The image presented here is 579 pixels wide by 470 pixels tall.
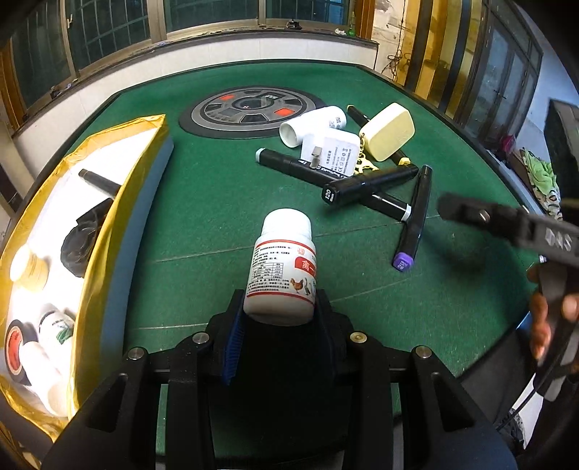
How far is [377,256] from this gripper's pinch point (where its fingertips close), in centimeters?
7.7

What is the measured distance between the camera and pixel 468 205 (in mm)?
101

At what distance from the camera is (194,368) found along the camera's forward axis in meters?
0.06

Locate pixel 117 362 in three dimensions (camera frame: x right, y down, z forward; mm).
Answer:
(-91, 70, 87)

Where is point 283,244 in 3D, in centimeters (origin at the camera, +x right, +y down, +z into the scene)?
(0.2, 0.2, 11.0)

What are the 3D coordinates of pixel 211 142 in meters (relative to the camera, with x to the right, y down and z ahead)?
(-0.077, -0.113, 0.234)

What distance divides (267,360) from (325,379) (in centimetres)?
3.4

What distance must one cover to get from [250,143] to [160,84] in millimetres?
499

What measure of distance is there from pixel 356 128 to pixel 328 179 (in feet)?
0.49

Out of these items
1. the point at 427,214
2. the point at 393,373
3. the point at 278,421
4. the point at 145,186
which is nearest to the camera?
the point at 393,373

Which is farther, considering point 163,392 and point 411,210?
point 411,210

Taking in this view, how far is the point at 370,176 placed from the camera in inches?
6.36

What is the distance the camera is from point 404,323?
4.76 inches

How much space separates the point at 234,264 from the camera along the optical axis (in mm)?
145

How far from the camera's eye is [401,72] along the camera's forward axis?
44.15 inches

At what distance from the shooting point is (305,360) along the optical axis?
0.11m

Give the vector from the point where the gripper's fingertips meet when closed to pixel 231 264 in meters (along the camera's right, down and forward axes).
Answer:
(-0.031, -0.018, 0.014)

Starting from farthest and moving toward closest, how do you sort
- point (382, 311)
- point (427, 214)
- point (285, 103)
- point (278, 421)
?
point (285, 103) > point (427, 214) > point (382, 311) > point (278, 421)

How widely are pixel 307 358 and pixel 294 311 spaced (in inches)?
1.50

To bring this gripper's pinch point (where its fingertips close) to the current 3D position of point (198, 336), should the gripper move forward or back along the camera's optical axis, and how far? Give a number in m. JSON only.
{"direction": "back", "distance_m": 0.052}

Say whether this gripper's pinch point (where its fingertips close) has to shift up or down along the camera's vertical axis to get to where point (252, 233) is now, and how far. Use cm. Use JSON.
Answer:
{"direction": "up", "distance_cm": 3.9}

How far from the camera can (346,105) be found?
1.052ft

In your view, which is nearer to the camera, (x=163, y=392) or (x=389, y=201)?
(x=163, y=392)

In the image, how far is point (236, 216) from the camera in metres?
0.17

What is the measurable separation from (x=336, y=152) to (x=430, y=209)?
110 millimetres

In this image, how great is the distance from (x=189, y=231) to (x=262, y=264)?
8.1 cm
